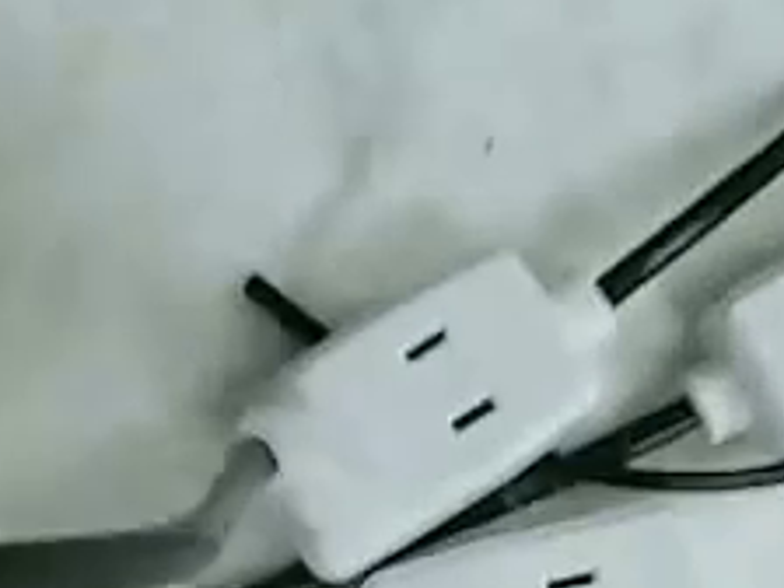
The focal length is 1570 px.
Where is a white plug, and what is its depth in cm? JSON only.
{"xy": [428, 404], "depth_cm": 23.6}
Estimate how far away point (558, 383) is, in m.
0.24
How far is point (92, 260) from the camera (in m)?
0.25
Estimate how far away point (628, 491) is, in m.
0.25
